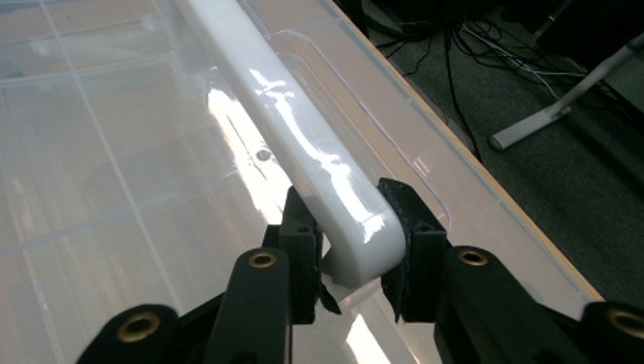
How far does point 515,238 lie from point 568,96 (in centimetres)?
134.6

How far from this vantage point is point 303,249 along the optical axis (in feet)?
0.254

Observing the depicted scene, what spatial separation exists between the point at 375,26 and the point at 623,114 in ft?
4.115

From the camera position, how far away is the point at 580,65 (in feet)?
5.365

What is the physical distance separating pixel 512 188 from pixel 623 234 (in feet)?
1.463

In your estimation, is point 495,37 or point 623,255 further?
point 495,37

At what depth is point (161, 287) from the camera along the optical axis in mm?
244

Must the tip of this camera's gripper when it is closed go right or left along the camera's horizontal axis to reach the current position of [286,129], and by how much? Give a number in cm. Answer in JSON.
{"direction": "left", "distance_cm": 1.9}

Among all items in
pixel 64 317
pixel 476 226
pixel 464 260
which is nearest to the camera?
pixel 464 260

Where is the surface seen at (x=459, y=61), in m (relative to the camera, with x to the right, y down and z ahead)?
(0.648, -0.569, 1.531)

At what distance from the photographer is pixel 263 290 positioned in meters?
0.062

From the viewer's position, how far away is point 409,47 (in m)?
1.509

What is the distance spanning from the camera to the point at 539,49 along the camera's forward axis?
168.8 centimetres

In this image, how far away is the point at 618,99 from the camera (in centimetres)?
155.5

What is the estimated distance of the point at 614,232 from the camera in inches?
48.40

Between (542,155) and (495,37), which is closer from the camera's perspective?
(542,155)

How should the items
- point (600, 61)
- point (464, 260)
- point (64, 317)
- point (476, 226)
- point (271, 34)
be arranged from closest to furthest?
point (464, 260), point (64, 317), point (476, 226), point (271, 34), point (600, 61)

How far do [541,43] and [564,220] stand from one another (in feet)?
3.330

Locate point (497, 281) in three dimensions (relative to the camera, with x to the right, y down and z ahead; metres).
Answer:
(0.035, 0.019, 0.065)

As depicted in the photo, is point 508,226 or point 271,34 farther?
point 271,34

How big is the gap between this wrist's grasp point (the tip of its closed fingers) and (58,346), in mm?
235

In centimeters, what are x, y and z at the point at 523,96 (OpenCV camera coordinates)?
(93.0, -39.9, 150.1)

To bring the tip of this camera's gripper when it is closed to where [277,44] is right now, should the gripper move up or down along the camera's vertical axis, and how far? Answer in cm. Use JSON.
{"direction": "up", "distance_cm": 17.8}

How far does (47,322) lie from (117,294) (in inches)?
1.74

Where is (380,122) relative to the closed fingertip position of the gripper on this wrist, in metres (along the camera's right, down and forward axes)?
(0.059, -0.078, 0.264)

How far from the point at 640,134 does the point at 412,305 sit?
206.6 cm

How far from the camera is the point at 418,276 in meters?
0.079
